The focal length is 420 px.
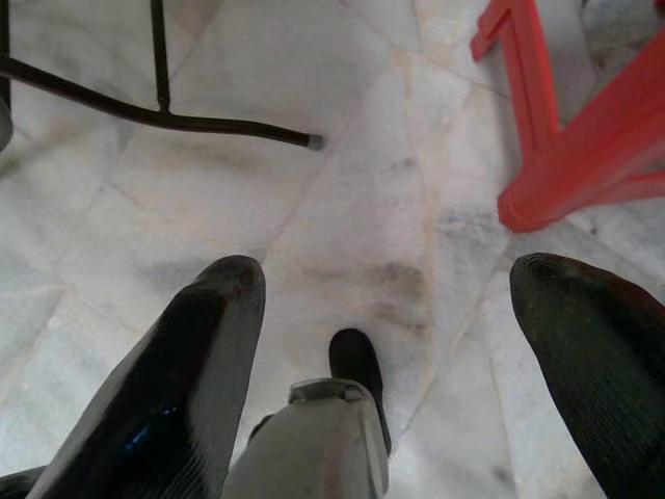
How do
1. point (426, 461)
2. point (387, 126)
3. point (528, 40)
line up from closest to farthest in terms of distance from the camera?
point (528, 40)
point (426, 461)
point (387, 126)

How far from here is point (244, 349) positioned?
82mm

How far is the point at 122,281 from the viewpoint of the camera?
0.704 meters

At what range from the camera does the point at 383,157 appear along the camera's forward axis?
690 mm

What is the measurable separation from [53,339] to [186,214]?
308 mm

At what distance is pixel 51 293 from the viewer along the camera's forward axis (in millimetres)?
717

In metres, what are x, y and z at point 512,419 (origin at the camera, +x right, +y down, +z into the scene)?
(0.261, 0.256, 0.613)

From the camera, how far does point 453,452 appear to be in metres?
0.616

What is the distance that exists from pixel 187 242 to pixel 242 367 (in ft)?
2.170

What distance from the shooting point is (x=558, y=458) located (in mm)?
601

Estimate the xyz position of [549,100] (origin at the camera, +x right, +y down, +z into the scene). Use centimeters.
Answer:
(25.9, -17.5, 50.4)

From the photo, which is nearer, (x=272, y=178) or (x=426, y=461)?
(x=426, y=461)

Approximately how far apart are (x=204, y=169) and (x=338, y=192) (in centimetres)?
23.6

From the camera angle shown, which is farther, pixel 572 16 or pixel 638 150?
pixel 572 16

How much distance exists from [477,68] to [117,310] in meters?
0.726

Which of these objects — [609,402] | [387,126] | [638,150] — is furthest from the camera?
[387,126]

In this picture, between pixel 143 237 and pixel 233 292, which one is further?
pixel 143 237

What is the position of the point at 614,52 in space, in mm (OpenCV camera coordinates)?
(458, -315, 685)

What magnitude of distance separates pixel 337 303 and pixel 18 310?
55.5cm

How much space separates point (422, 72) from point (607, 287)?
2.335ft

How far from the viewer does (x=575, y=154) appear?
0.449m

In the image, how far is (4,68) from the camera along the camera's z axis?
1.460ft

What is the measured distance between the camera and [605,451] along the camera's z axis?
68mm
